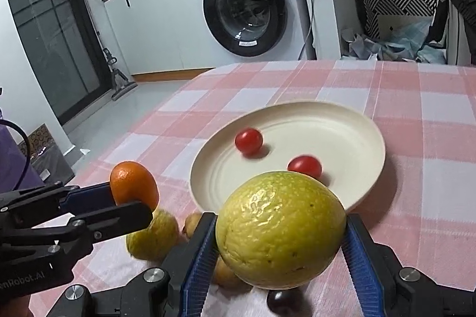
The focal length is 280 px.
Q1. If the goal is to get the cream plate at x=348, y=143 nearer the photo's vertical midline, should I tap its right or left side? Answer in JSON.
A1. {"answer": "right"}

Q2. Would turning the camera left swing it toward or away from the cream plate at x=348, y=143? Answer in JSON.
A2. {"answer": "away from"}

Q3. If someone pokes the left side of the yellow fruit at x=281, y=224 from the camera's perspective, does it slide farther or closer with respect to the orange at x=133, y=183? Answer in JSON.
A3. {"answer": "farther"}

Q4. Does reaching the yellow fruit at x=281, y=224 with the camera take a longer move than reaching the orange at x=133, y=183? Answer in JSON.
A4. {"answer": "no"}

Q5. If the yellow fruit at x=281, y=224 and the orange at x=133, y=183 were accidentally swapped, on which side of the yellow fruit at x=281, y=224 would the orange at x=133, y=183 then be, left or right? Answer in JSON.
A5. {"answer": "right"}

